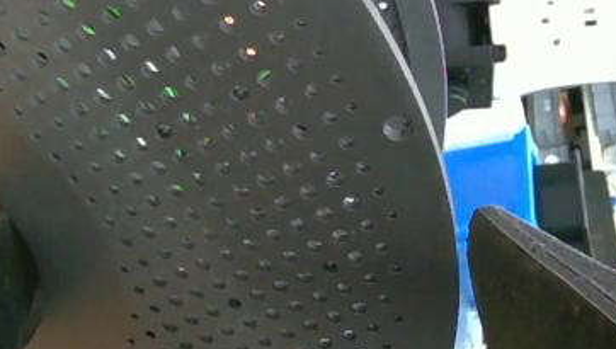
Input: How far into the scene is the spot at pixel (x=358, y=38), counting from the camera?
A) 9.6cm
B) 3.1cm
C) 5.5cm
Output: A
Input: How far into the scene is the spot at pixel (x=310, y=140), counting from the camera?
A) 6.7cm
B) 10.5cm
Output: B
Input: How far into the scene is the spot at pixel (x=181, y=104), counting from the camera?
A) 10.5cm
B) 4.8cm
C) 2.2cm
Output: A
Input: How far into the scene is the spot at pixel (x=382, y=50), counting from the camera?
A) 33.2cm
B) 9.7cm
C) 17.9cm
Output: B
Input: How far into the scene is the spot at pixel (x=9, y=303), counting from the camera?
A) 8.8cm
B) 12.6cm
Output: B
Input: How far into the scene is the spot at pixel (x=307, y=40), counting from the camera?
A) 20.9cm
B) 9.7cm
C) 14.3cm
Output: B
